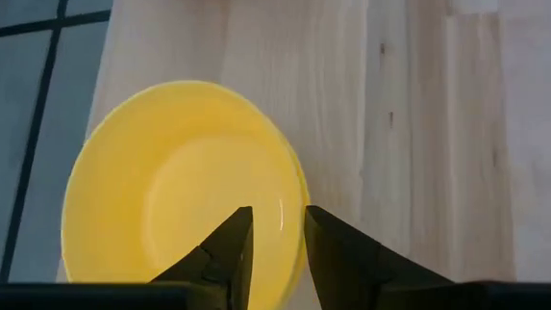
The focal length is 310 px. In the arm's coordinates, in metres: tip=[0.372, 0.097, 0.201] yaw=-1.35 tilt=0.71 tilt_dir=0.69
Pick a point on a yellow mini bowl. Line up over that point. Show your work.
Yellow mini bowl: at (174, 193)
Going straight down, the gripper lands at: (345, 242)
Gap right in the image: about -0.070 m
Gap up in the image: about 0.022 m
Image right, in the arm's axes = (cos(yaw), sin(yaw)) = (cos(-1.35), sin(-1.35)) = (0.219, -0.976)
Image up, in the arm's axes = (-sin(yaw), cos(yaw)) = (0.976, 0.219)
Move = gap right * image right + gap up * image up = -0.070 * (0.219, -0.976) + 0.022 * (0.976, 0.219) = (0.006, 0.073) m
New position = tip + move = (0.372, 0.097) + (0.006, 0.073) = (0.378, 0.170) m
Distance to move = sqrt(0.006^2 + 0.073^2) = 0.073 m
Lined up before the move (within 0.02 m)? 0.073 >= 0.02, so no
